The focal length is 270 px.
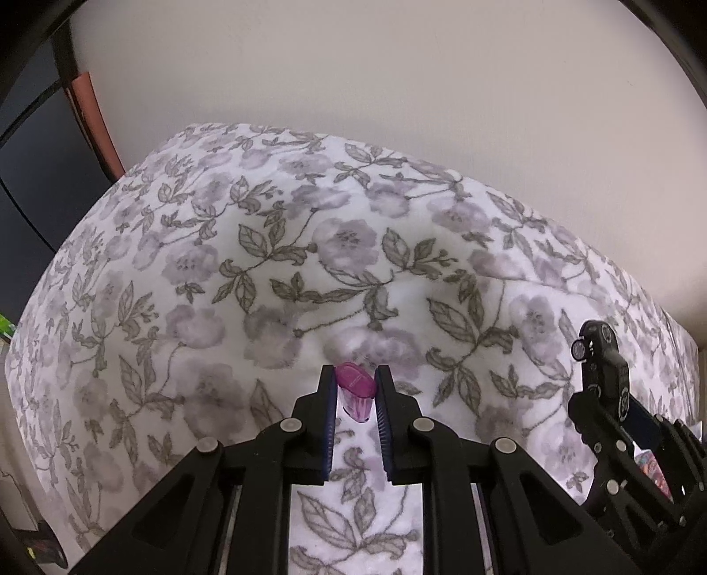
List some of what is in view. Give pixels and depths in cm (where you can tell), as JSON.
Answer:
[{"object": "purple translucent lighter", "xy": [356, 392], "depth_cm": 11.0}, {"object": "floral blanket", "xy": [265, 266], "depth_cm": 25.2}, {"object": "car", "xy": [603, 367]}]

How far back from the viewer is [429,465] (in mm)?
62

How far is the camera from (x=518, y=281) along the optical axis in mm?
241

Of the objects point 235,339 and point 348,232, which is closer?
point 235,339

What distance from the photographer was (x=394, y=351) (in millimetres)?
214

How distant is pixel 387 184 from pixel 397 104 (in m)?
0.133

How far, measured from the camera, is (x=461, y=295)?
0.236 m

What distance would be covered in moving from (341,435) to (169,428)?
5.83 inches

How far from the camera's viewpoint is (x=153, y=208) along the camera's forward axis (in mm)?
301

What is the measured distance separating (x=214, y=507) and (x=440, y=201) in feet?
1.094

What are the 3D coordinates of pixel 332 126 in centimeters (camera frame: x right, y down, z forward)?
(-3.1, -28.5, 37.0)

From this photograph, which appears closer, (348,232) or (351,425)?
(351,425)

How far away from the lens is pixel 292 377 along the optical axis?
20.1 cm

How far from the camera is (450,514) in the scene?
0.042m

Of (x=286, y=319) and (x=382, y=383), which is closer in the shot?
(x=382, y=383)

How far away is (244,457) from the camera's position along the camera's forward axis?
0.063 metres

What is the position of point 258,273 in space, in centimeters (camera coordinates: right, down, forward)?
(-9.0, -2.9, 24.7)

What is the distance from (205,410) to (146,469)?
0.092 metres
